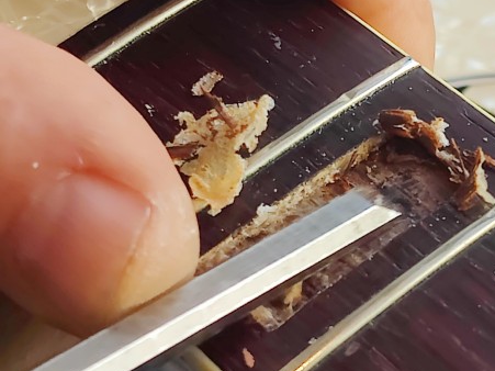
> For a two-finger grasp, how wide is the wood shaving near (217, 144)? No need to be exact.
0.01 m
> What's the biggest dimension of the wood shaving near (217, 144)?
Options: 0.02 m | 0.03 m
0.02 m
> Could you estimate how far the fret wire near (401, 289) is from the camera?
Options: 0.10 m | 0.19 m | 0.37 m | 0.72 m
0.19 m
